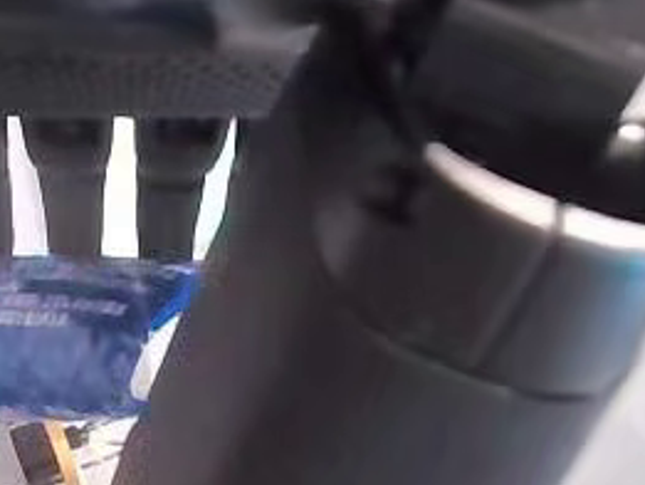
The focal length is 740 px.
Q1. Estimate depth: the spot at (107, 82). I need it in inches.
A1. ~3 in.

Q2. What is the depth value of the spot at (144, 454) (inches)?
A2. ~3 in.

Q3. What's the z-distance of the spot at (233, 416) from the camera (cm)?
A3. ~6 cm.

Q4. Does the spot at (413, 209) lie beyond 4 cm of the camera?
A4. Yes.

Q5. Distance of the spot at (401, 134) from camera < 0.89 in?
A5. No.

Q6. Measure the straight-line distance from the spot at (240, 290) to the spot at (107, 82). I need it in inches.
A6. ~1 in.

